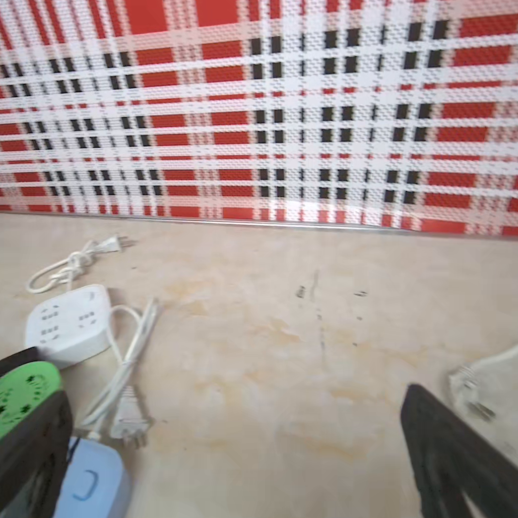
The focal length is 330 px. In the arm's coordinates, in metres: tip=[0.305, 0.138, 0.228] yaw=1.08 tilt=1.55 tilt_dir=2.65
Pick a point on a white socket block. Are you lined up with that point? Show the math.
White socket block: pixel (69, 323)
Where the gripper would land if lowered vertically: below the picture
Error right in the picture ~ -0.209 m
Error up in the picture ~ 0.241 m
Picture right, in the arm's axes = (cos(yaw), sin(yaw)) = (cos(1.08), sin(1.08)) = (0.471, 0.882)
Picture up, in the arm's axes = (-sin(yaw), cos(yaw)) = (-0.882, 0.471)
Move = error right * picture right + error up * picture up = -0.209 * (0.471, 0.882) + 0.241 * (-0.882, 0.471) = (-0.311, -0.071) m
Goal = tip + move = (0.305, 0.138) + (-0.311, -0.071) = (-0.006, 0.067) m
Distance to move = sqrt((-0.311)**2 + (-0.071)**2) = 0.319 m
Lined up (within 0.02 m)? 0.319 >= 0.02, so no
